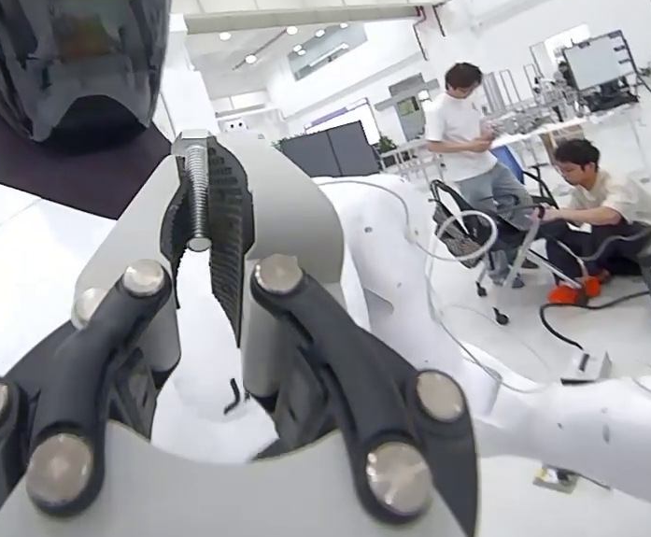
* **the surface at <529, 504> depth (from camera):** 160.7 cm.
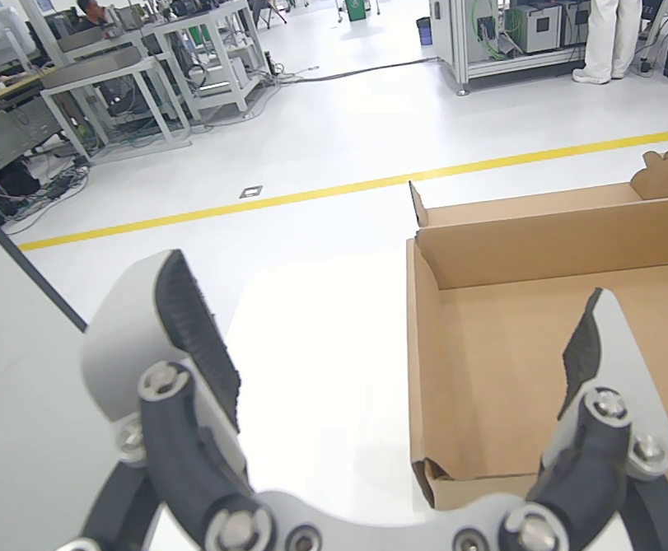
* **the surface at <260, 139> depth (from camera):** 312.0 cm.
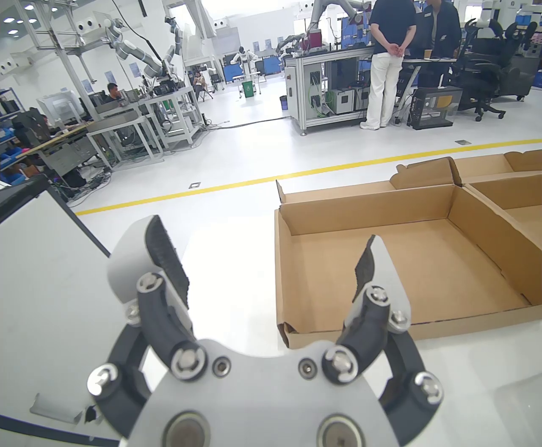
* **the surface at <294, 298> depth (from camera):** 26.8 cm.
